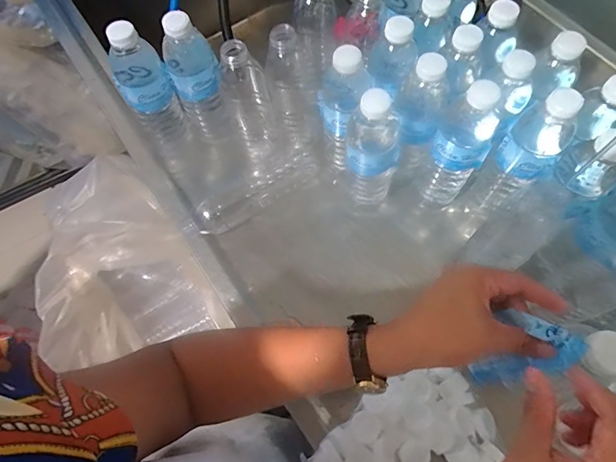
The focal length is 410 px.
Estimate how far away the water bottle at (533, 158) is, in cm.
49.6
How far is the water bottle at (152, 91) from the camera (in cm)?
55.8
